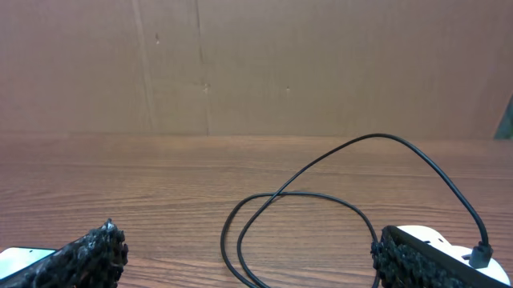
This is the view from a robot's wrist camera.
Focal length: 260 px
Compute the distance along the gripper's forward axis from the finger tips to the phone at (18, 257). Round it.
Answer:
around 15 centimeters
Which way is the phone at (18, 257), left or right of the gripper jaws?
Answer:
left
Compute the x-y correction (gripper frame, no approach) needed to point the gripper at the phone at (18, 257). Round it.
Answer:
29 centimeters to the left, 18 centimeters down
